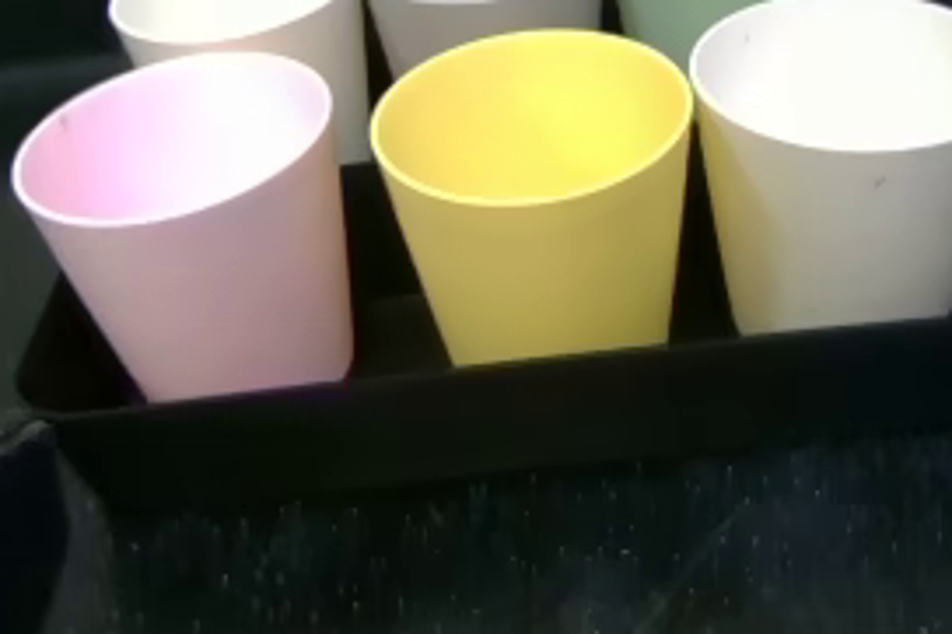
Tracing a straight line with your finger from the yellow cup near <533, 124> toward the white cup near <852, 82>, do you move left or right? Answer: right
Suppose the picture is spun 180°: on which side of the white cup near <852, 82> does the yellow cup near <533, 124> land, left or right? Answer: right
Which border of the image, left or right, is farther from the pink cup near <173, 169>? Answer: right
